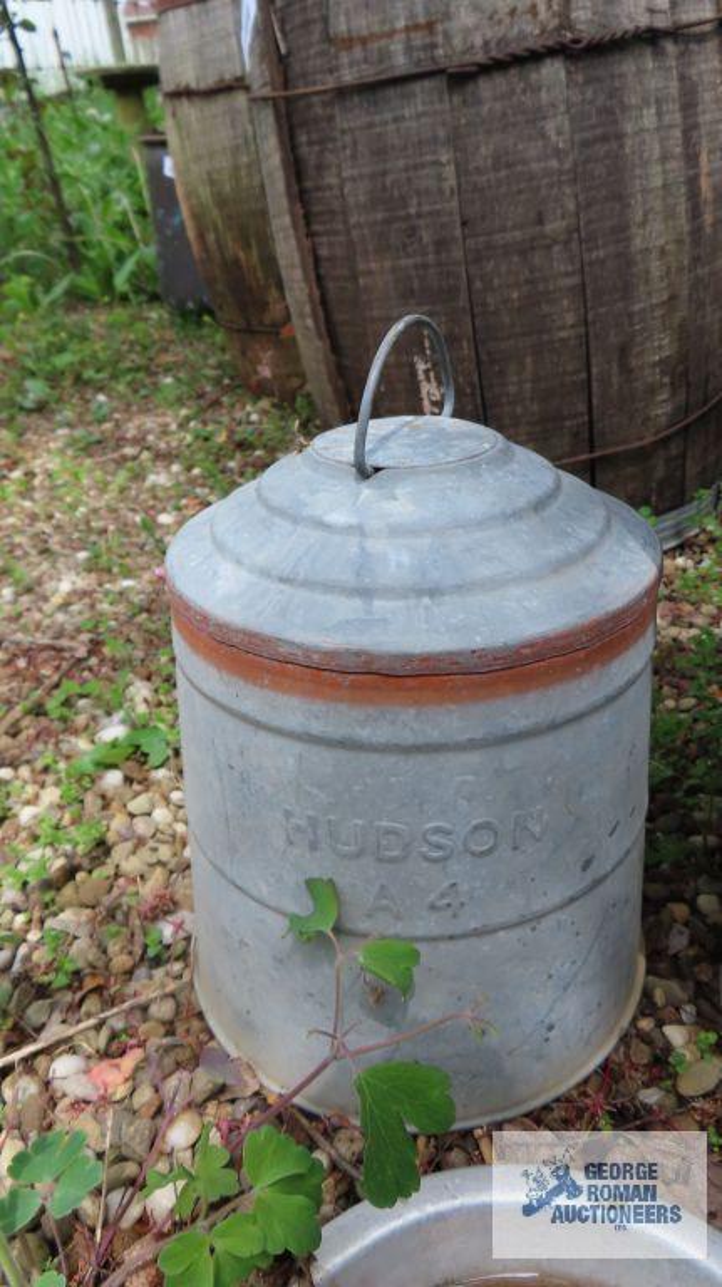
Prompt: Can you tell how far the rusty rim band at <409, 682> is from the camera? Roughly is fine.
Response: ~0.76 meters

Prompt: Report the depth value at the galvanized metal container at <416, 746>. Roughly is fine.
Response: ~0.78 meters

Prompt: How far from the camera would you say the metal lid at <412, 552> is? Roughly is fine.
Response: ~0.79 meters

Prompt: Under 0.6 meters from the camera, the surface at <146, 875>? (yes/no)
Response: No

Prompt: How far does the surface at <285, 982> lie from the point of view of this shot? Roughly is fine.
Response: ~0.88 meters

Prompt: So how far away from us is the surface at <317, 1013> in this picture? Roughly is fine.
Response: ~0.88 meters

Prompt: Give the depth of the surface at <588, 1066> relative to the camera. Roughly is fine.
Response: ~0.94 meters

